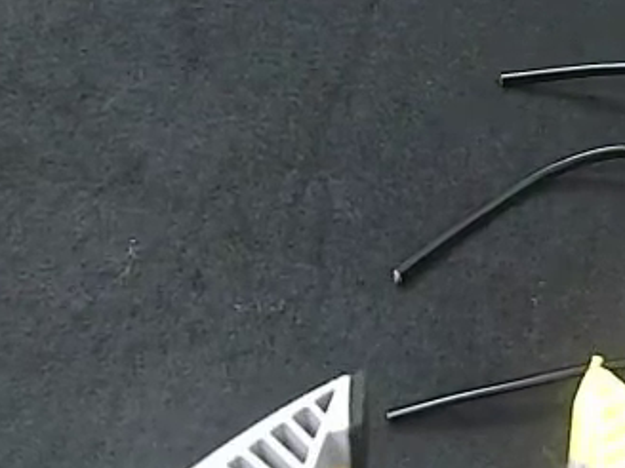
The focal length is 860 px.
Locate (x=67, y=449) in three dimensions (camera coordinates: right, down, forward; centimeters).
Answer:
(-6.2, 5.6, 23.1)

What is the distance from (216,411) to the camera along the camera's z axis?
0.236 meters

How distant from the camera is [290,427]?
0.374 ft

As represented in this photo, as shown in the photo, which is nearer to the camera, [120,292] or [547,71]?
[120,292]

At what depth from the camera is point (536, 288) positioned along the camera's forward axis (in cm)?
25.5

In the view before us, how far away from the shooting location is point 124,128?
280 millimetres

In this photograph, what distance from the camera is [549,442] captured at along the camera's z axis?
232mm

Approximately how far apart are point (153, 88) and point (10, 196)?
0.056 m

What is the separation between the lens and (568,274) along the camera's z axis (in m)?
0.258

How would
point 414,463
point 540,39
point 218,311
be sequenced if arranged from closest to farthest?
point 414,463 < point 218,311 < point 540,39

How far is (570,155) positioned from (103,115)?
0.493 feet

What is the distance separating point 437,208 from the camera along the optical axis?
26.8 cm

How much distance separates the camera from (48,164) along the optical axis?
0.897 ft

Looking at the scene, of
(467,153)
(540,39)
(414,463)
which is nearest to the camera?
(414,463)

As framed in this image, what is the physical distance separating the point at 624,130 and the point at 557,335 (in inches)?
3.24

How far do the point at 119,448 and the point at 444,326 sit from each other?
9.4 cm

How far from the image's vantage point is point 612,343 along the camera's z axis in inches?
9.71

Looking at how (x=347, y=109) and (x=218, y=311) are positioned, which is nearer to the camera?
(x=218, y=311)

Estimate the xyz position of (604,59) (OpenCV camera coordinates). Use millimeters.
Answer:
(104, -62, 300)

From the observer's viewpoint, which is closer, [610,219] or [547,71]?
[610,219]

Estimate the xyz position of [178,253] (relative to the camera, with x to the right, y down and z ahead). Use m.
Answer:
(-0.039, 0.006, 0.259)

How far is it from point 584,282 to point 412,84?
89 mm

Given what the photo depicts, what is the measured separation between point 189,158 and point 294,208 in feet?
0.121
